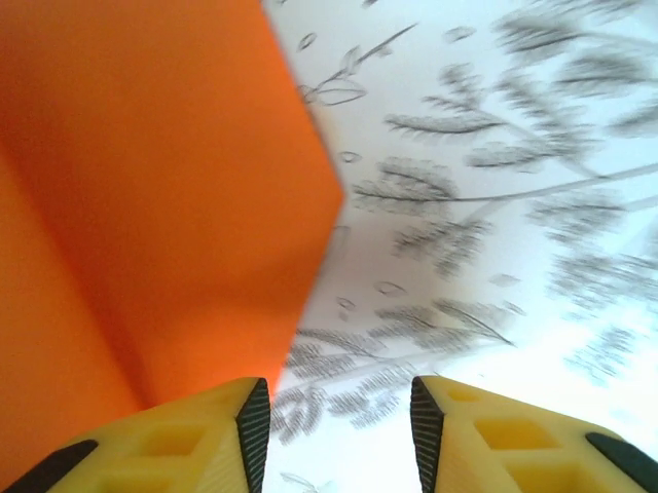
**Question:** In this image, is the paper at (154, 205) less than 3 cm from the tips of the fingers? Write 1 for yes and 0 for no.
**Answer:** 0

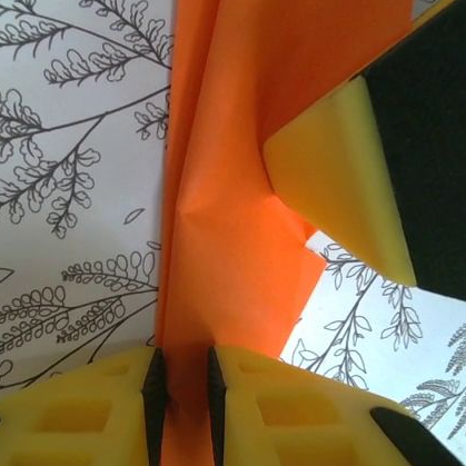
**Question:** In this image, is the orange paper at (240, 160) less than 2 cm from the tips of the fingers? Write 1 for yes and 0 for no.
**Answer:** 0

